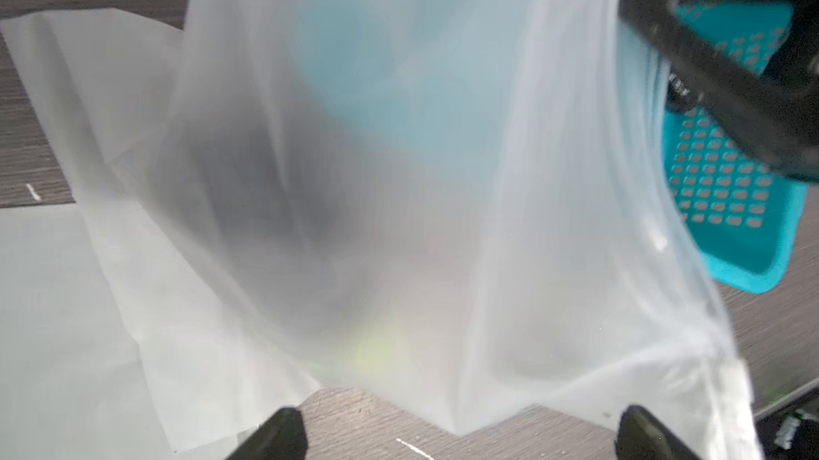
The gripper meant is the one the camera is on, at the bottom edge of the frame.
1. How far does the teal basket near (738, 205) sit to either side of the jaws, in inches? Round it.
It's 9 in right.
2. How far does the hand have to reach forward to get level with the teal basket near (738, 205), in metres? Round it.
That'd be 0.21 m.
